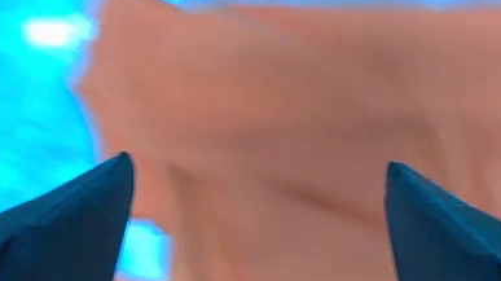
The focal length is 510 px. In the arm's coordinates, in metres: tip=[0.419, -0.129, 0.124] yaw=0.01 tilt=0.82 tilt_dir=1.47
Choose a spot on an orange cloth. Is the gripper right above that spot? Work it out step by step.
Orange cloth: pixel (260, 113)
Going straight down, the gripper lands at: (243, 131)
Offset right in the image ≈ 0.009 m
Offset up in the image ≈ 0.009 m
Image right, in the arm's axes = (cos(yaw), sin(yaw)) = (cos(0.01), sin(0.01)) = (1.000, 0.010)
Image up, in the arm's axes = (-sin(yaw), cos(yaw)) = (-0.010, 1.000)
Move = offset right · image right + offset up · image up = 0.009 · (1.000, 0.010) + 0.009 · (-0.010, 1.000) = (0.009, 0.009) m
Target = tip + move = (0.419, -0.129) + (0.009, 0.009) = (0.428, -0.120) m
Distance to move = √(0.009² + 0.009²) = 0.013 m
Lined up (within 0.02 m)? 0.013 < 0.02, so yes
